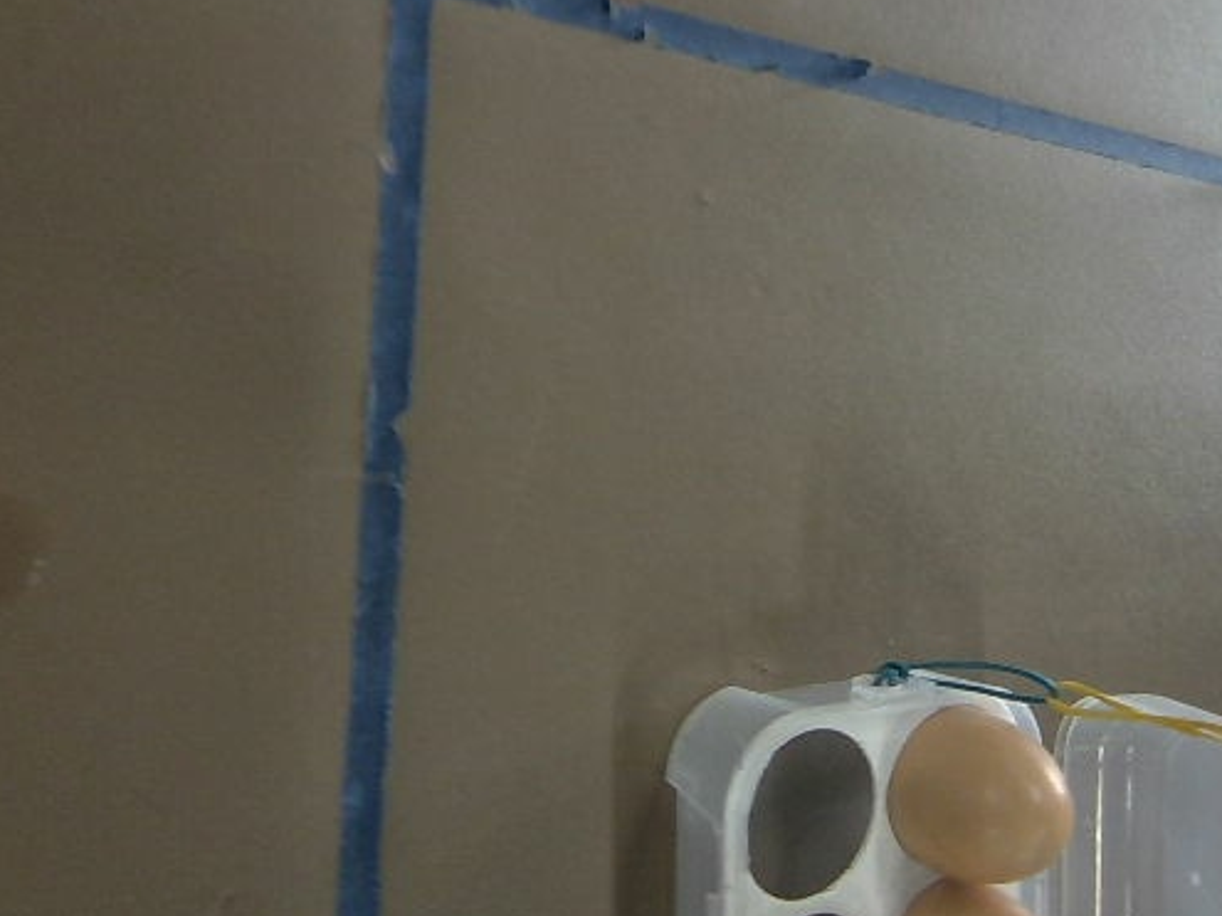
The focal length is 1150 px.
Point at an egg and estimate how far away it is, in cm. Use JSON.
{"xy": [976, 793], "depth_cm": 28.9}
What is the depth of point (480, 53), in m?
0.27
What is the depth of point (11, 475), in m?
0.22
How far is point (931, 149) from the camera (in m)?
0.34
